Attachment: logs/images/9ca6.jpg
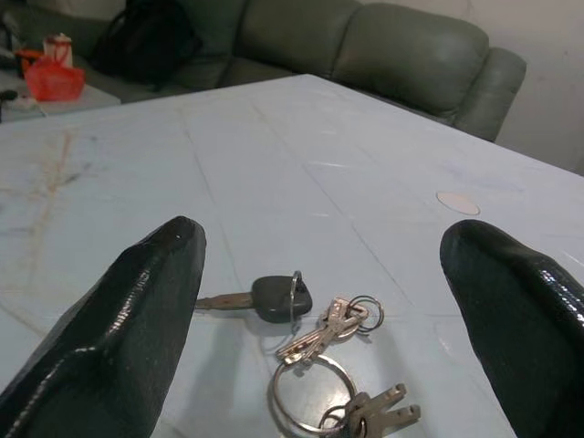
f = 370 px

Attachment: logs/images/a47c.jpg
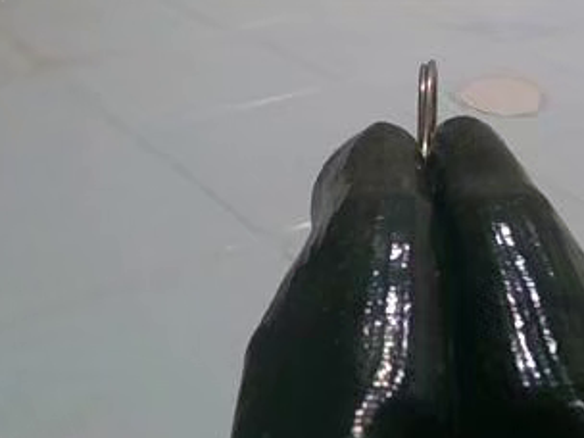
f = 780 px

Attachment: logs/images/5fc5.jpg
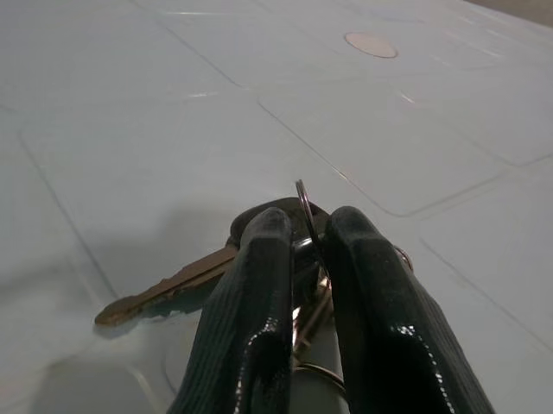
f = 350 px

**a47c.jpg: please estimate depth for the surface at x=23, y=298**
It's about 279 millimetres away.

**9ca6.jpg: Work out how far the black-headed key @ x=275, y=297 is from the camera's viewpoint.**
Looks like 209 millimetres.

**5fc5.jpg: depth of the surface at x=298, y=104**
About 209 millimetres.

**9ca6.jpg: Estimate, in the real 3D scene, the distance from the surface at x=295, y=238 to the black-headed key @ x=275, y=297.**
I'd say 82 millimetres.

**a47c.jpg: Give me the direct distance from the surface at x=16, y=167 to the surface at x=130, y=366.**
Roughly 151 millimetres in a straight line.

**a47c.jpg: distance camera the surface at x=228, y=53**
Estimated at 463 millimetres.

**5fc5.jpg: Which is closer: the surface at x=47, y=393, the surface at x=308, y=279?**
The surface at x=47, y=393 is closer to the camera.

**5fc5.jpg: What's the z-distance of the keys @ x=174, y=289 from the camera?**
105 millimetres from the camera.

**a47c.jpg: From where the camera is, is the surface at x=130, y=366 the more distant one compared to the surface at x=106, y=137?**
No

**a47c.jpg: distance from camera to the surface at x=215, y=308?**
267 millimetres from the camera.

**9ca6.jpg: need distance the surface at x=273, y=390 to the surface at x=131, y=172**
That's roughly 221 millimetres.

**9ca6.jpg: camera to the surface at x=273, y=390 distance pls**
The depth is 174 millimetres.

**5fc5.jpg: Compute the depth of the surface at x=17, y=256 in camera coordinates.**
Somewhere near 106 millimetres.

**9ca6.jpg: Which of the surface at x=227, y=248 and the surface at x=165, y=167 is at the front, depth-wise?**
The surface at x=227, y=248 is nearer.

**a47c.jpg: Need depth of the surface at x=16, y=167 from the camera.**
About 359 millimetres from the camera.

